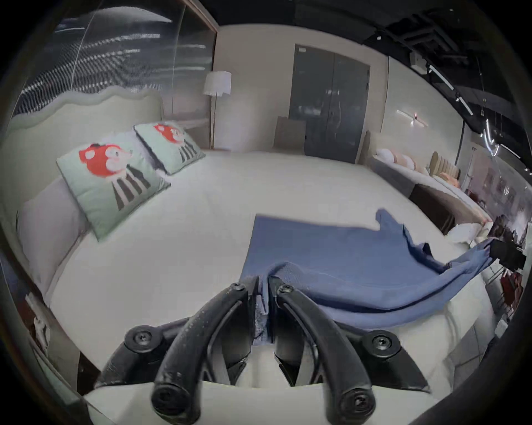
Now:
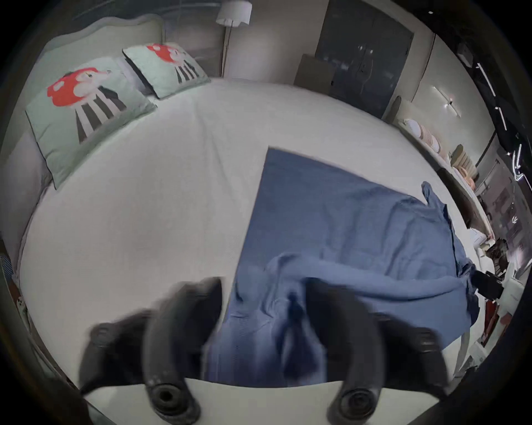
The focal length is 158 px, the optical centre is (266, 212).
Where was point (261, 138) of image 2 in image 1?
[251, 207]
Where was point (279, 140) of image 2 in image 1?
[264, 208]
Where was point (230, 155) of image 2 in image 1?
[233, 224]
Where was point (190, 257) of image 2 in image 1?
[220, 277]
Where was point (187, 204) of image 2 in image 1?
[214, 253]
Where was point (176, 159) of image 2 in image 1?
[201, 228]
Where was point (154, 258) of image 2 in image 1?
[201, 280]
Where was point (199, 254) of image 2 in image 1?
[225, 276]
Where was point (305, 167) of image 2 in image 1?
[277, 226]
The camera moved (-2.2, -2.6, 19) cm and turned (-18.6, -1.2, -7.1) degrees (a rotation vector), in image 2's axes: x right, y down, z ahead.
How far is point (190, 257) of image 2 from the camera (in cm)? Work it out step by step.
Match in image 1: (220, 277)
Lens distortion: too large to triangulate
Estimated depth ≈ 14.6 cm
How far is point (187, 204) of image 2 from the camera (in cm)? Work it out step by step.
Match in image 1: (214, 253)
Lens distortion: too large to triangulate
Estimated depth ≈ 18.2 cm
